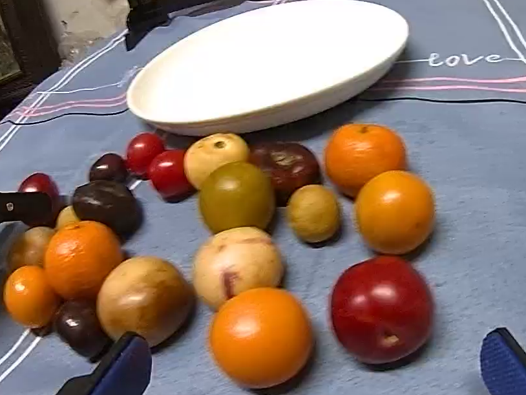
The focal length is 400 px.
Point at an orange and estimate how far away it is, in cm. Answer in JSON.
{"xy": [259, 336], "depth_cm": 12.9}
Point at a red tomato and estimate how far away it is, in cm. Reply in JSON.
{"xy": [145, 147], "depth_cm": 26.2}
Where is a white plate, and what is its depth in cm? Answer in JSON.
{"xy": [274, 65], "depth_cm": 35.6}
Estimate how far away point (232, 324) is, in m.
0.13
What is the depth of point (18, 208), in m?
0.21
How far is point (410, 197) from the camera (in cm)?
16.4
